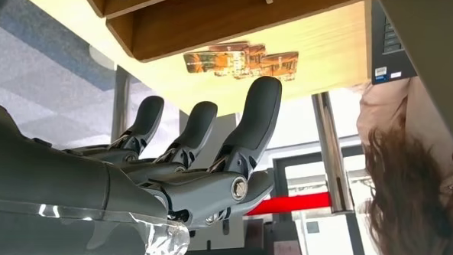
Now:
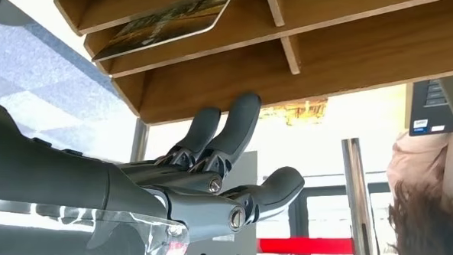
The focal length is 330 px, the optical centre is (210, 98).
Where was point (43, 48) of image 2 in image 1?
[8, 38]
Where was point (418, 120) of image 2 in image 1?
[378, 68]
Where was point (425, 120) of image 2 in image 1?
[385, 68]
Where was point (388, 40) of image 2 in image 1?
out of view
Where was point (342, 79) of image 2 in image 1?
[308, 4]
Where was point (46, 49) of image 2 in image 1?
[12, 39]
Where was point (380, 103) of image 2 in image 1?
[344, 55]
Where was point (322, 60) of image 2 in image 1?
out of view
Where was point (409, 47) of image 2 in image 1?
out of view
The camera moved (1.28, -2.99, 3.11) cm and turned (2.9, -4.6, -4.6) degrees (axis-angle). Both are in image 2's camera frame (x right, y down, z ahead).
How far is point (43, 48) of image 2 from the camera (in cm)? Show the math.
Match in image 1: (8, 38)
Lens distortion: small
Without the rotation = (8, 38) rotated by (-2.9, 4.6, 4.6) degrees = (49, 43)
Parallax in x = 49 − 43 = 6 px, too small to triangulate
Estimated depth ≈ 166.7 cm
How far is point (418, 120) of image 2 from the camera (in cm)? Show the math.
Match in image 1: (378, 68)
Lens distortion: small
Without the rotation = (378, 68) rotated by (-2.9, 4.6, 4.6) degrees = (414, 99)
Parallax in y = 99 − 120 = -21 px
Pixels from centre = 99 − 98 = 1 px
Depth = (focal length × move down − pixels from centre × move ahead) ÷ parallax = (330 × (-2.99) − 1 × 3.11) ÷ (-21) = (-986.7 − 3.11) ÷ (-21) = -989.81 ÷ (-21) = 47.1 cm
